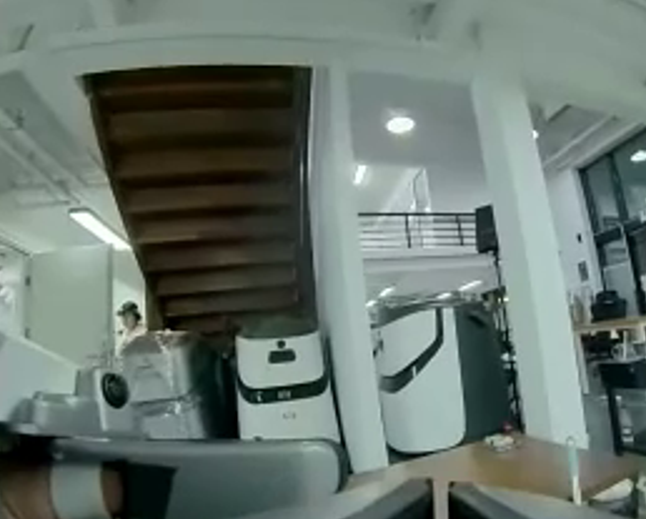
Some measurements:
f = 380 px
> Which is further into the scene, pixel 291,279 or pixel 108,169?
pixel 291,279
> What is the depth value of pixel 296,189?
2.70 m
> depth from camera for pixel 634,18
1.59 m
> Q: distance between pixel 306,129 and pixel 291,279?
1.40 m
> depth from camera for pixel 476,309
1.99 m
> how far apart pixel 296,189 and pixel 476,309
1.48 m
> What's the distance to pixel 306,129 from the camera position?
2.41 m
